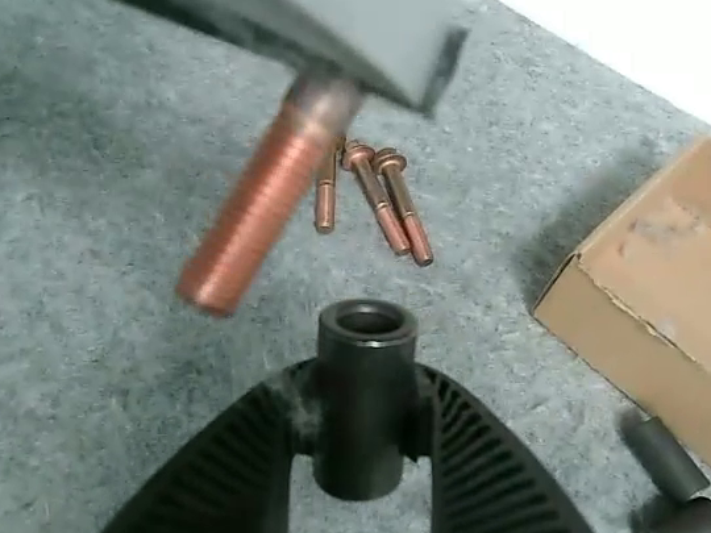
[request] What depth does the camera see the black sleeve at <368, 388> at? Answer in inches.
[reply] 4.2 in.
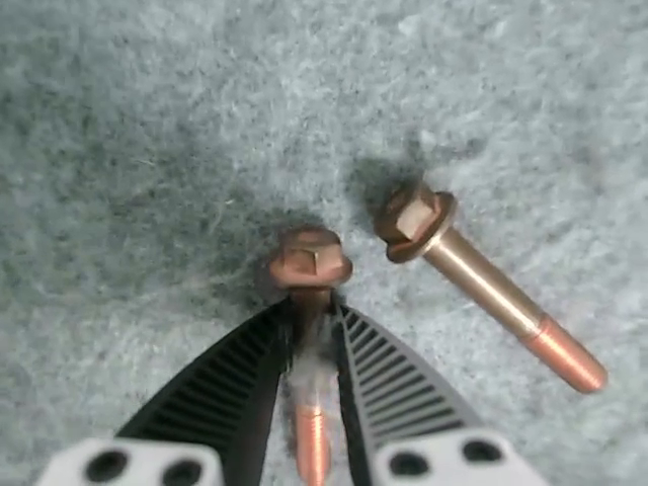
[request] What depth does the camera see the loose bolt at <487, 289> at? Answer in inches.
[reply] 4.4 in.
